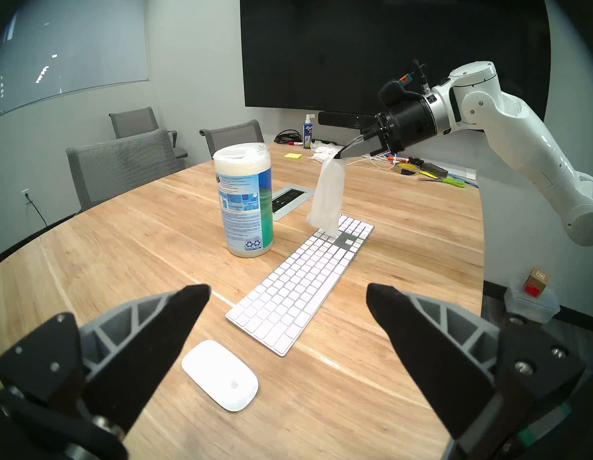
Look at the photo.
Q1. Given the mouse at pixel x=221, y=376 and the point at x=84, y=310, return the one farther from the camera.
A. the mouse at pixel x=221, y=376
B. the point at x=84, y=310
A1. B

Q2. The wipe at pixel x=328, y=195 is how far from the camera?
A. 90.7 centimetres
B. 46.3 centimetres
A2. B

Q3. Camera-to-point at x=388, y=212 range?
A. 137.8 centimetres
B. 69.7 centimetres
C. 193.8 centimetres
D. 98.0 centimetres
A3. B

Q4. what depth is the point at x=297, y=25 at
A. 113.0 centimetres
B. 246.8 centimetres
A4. A

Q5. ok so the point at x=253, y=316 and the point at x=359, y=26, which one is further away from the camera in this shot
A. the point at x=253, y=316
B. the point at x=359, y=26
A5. B

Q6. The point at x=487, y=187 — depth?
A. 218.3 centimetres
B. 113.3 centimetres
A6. B

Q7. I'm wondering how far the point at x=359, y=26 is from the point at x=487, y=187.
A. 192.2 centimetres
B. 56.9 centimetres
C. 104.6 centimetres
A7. C

